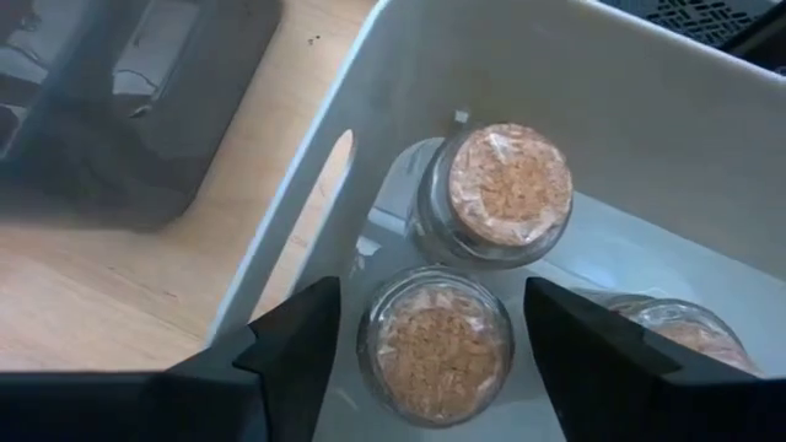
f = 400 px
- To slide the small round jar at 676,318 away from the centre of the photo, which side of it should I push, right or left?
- Left.
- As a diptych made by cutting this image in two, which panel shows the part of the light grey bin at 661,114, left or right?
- Right.
